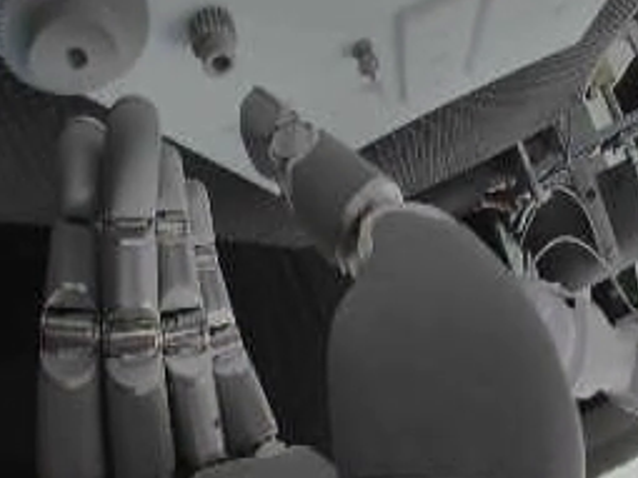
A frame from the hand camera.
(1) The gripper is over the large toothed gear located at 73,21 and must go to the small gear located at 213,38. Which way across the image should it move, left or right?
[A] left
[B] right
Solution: B
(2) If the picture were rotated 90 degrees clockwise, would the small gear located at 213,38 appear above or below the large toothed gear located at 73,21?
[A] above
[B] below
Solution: B
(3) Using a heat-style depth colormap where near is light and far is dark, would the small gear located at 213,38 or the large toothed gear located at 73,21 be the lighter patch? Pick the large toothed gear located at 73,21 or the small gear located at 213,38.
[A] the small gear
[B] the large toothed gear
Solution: B
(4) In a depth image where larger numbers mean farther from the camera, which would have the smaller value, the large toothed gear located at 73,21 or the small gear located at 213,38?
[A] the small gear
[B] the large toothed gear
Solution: B
